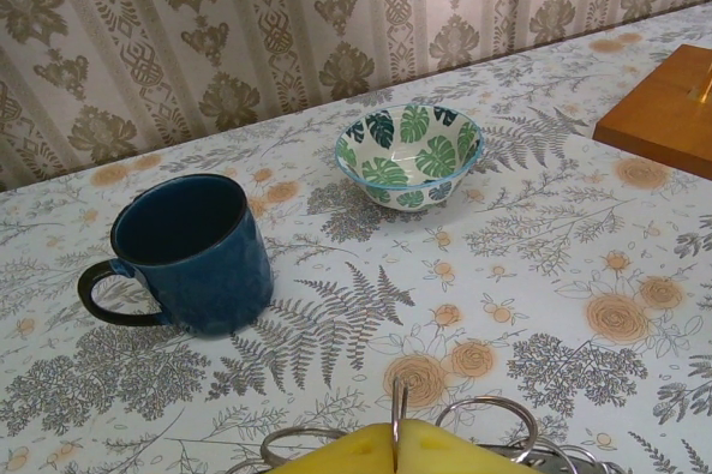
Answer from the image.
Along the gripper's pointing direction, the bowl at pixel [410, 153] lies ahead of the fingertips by 380 mm.
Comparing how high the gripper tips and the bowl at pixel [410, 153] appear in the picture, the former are lower.
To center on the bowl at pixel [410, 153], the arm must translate right.
